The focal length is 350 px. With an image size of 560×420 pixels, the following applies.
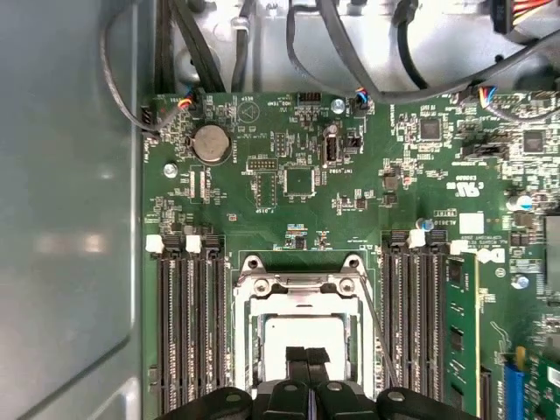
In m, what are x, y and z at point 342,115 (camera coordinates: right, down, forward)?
(0.035, -0.056, 0.194)

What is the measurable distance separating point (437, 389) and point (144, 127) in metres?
0.209

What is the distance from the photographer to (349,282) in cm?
18.6

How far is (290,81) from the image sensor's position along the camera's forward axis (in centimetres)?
21.0

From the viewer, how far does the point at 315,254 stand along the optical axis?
0.193 metres

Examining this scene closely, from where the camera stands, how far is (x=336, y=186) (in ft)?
0.634

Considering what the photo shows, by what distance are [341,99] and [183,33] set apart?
102mm

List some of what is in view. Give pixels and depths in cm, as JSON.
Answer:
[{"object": "flat silver-grey square cpu", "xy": [302, 332], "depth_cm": 18.4}, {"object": "green motherboard", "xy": [297, 227], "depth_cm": 19.3}]

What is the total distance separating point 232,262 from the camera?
19.3 centimetres

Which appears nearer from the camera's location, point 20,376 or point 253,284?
point 20,376

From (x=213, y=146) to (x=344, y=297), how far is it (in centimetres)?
10.8

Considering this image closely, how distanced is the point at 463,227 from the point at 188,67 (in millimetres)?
187

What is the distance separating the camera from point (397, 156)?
0.634 ft

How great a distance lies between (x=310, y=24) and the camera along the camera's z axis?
21.0 cm

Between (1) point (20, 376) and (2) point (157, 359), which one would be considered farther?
(2) point (157, 359)

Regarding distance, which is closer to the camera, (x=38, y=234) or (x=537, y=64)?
(x=38, y=234)

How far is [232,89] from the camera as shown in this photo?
0.207m

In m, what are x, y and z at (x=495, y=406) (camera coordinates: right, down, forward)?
(0.119, 0.106, 0.189)
